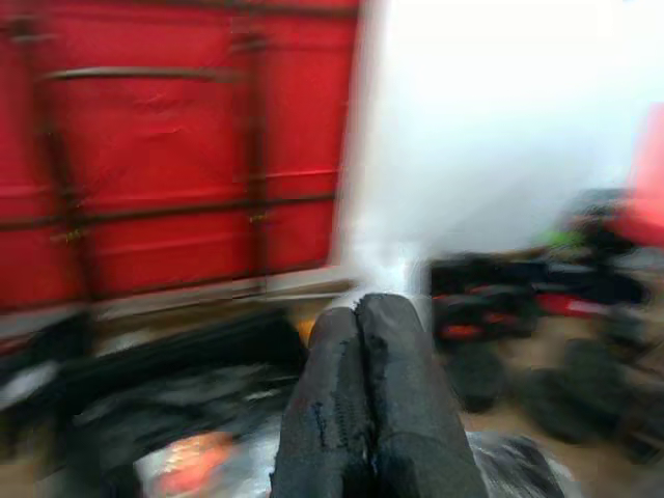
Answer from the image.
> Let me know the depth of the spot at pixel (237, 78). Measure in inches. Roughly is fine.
32 in
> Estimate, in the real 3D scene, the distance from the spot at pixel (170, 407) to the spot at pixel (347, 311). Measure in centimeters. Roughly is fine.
79 cm
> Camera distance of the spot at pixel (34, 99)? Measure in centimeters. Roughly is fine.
71 cm
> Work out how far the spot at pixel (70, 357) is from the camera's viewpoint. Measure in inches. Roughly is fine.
38 in
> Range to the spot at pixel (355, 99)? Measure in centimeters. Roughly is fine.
93 cm
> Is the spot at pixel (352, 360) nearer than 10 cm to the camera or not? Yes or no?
yes
